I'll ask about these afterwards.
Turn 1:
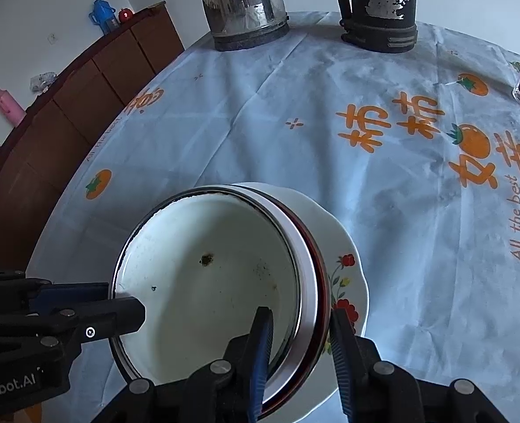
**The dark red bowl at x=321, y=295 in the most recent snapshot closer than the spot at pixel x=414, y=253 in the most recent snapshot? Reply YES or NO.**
YES

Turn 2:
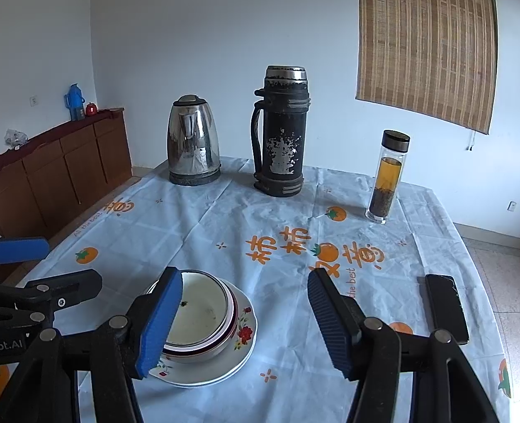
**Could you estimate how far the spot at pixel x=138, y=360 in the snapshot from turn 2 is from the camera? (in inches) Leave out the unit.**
2.6

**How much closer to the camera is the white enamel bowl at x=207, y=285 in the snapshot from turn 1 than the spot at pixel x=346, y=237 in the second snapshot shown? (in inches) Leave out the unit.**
14.3

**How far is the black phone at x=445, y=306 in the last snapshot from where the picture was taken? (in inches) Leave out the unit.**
13.7

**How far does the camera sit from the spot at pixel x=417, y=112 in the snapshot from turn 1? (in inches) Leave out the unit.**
10.5

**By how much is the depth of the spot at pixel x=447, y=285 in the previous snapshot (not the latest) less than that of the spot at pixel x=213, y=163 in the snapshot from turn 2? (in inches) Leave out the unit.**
21.9

